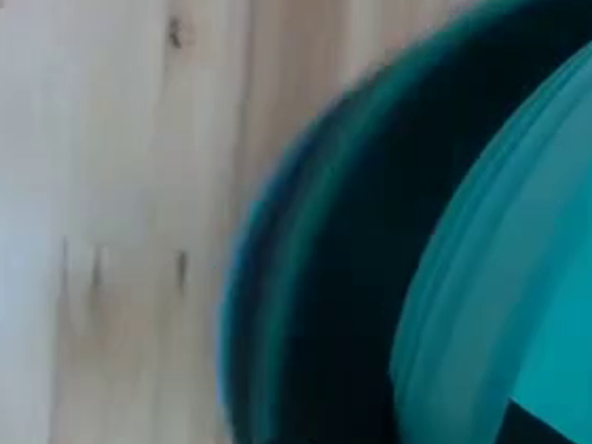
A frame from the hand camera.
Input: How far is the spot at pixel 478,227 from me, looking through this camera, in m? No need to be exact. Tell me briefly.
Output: Approximately 0.09 m.
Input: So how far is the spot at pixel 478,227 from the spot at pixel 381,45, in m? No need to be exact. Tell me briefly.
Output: Around 0.16 m, point to point.
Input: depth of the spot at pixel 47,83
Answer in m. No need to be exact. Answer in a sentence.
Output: The depth is 0.22 m.
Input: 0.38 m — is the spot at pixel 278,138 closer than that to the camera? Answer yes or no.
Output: Yes.
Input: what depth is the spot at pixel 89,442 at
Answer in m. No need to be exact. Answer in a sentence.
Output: The spot at pixel 89,442 sits about 0.22 m away.
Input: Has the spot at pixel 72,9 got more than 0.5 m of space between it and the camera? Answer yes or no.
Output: No.
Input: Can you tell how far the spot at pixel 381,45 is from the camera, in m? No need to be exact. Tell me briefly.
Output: Around 0.24 m.
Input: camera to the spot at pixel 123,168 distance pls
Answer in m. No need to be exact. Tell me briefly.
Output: Maybe 0.22 m.
